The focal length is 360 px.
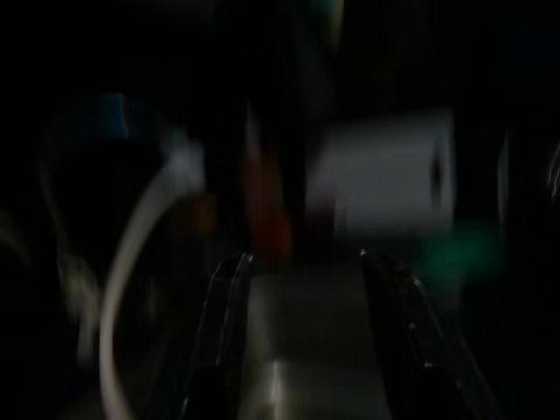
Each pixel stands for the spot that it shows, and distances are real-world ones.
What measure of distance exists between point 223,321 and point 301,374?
0.561 meters

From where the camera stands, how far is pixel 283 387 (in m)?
0.568

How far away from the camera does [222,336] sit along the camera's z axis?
0.069 m

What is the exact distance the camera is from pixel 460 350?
65 millimetres

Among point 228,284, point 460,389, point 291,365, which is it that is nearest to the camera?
point 460,389

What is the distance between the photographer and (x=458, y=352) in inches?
2.54

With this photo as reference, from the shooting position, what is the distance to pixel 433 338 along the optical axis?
0.068 meters

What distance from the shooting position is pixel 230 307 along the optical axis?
7.6 cm

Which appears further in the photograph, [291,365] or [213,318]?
[291,365]

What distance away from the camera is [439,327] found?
0.070 meters

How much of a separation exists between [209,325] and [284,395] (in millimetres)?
560

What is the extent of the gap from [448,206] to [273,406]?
0.536 meters

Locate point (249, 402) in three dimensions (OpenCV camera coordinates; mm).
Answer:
(-49, 289, 532)

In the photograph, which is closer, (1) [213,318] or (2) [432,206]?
(1) [213,318]

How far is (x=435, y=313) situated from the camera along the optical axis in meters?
0.073

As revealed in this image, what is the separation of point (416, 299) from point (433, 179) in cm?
75.9

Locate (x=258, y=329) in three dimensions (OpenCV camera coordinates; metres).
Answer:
(-0.039, 0.193, 0.575)

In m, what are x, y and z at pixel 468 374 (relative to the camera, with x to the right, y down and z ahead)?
(0.032, 0.029, 0.061)

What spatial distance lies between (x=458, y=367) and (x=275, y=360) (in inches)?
22.63

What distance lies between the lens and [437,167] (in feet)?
2.513

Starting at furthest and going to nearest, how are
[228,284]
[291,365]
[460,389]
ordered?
1. [291,365]
2. [228,284]
3. [460,389]

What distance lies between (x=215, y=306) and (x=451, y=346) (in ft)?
0.155
